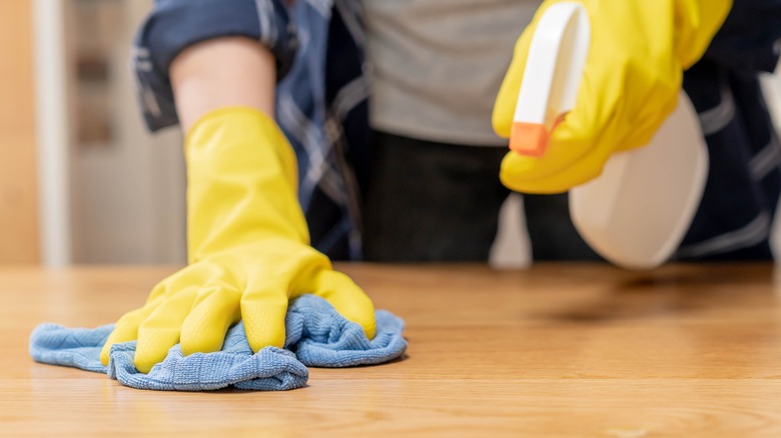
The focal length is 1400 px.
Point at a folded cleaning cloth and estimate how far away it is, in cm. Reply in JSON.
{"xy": [234, 355], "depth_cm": 92.5}
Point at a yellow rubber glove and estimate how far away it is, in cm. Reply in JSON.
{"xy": [237, 248], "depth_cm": 107.2}
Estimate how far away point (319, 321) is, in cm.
99.7
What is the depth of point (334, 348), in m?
0.981
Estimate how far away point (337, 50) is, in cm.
156.8
